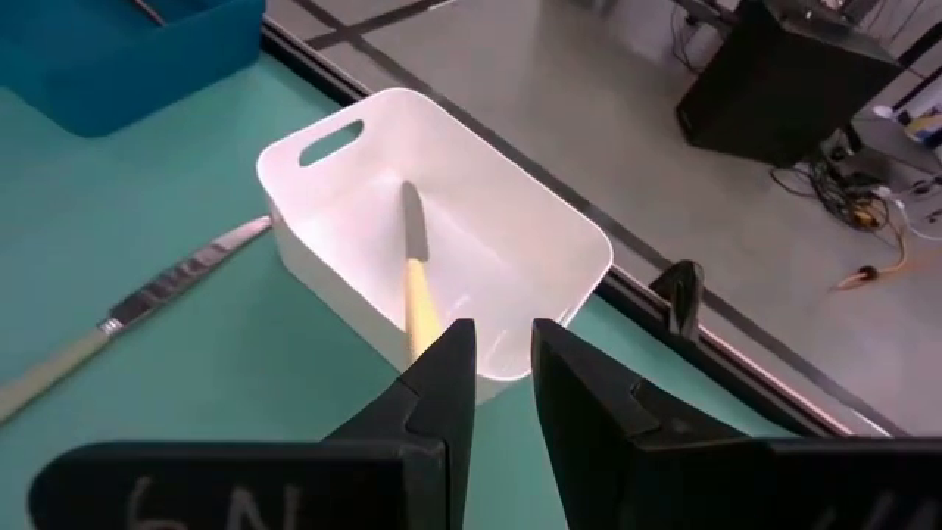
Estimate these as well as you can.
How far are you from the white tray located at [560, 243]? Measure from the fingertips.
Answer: 233 mm
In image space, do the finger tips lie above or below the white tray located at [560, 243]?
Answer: below
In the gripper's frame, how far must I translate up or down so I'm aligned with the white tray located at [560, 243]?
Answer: down 47 mm
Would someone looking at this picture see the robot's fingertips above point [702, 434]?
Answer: yes
